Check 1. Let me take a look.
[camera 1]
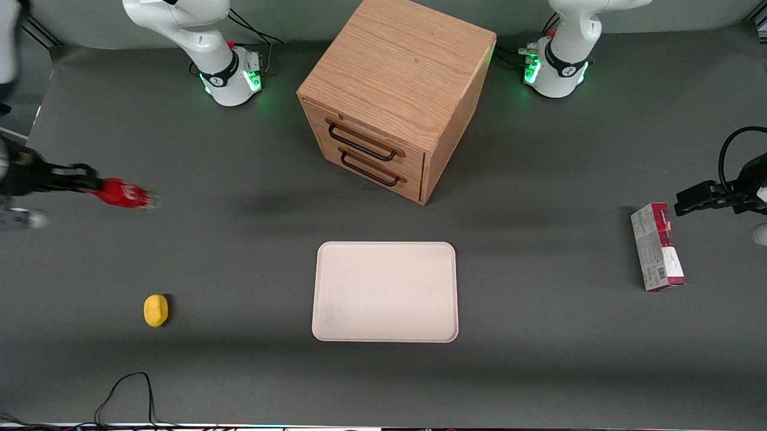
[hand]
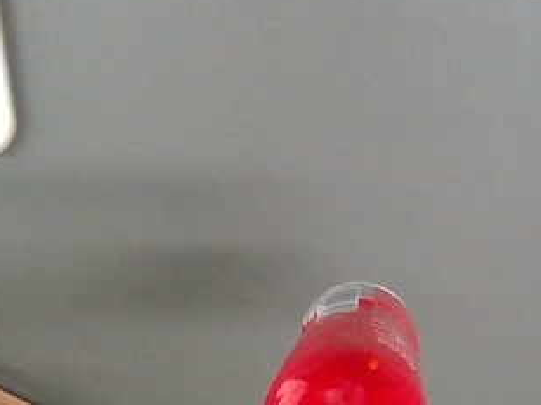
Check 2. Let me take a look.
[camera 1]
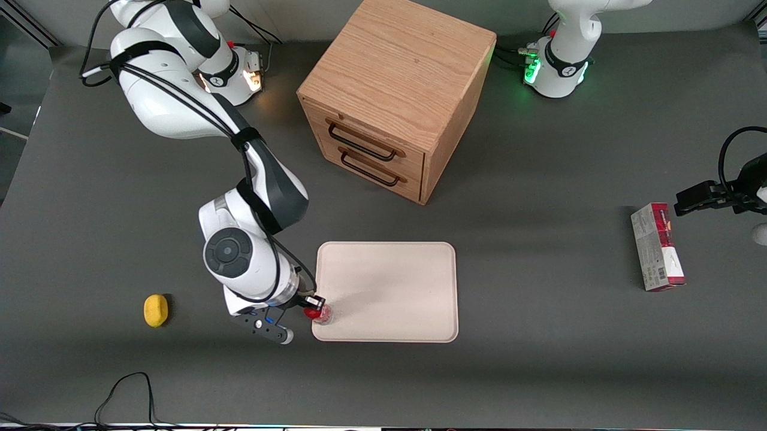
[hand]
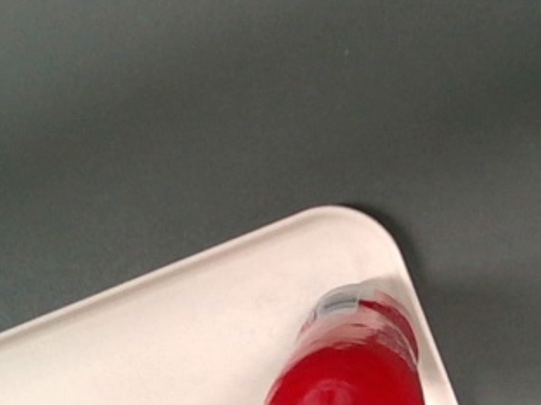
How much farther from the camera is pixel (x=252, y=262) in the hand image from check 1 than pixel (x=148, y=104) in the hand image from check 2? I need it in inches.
10.3 in
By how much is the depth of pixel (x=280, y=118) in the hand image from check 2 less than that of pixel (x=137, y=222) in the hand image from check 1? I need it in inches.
10.9 in
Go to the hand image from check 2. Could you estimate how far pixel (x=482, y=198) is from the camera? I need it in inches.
About 11.5 in
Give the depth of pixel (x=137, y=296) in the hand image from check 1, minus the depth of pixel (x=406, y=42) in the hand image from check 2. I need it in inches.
12.1 in
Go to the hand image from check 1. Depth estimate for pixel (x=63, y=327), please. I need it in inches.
About 24.6 in
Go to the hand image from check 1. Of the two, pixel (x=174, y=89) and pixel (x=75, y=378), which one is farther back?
Pixel (x=75, y=378)
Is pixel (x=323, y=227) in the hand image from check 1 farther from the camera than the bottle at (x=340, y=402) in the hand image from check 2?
Yep
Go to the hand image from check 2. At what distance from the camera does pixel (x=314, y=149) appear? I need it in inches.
About 12.0 in
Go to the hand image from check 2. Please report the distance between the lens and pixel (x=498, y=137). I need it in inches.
About 11.4 in
